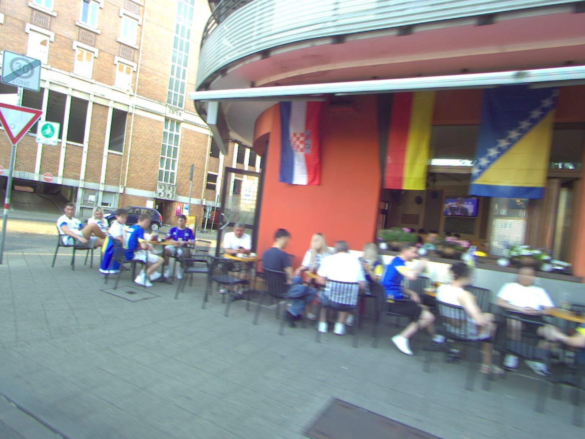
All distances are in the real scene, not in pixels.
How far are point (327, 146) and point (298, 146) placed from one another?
0.53 meters

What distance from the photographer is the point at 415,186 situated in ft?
18.6

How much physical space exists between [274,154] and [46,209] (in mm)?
25510

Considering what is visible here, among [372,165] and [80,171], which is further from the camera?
[80,171]

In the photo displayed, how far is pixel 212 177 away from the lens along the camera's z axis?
34094 mm

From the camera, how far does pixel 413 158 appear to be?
560 cm

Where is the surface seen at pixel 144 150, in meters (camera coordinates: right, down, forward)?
(-11.39, -5.08, 27.60)

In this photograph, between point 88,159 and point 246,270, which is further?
point 88,159

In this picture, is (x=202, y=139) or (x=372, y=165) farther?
(x=202, y=139)

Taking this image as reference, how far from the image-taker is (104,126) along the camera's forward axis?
25817 mm

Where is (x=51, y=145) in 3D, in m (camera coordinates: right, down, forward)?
(-4.61, -1.37, 6.83)

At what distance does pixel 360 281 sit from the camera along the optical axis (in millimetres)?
4800

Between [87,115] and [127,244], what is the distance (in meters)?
23.4

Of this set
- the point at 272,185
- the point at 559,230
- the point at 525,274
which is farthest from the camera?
the point at 272,185

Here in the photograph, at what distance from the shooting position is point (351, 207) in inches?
250

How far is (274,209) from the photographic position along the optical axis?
291 inches

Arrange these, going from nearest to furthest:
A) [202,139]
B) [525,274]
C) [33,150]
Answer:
[525,274] → [33,150] → [202,139]

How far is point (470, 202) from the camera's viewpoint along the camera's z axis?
528 inches

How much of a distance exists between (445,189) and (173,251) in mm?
11016

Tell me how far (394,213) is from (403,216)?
483 mm

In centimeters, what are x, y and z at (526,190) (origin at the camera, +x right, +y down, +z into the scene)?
(318, -38, 500)

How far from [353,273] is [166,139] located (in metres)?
27.5

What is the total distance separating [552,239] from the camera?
530 cm
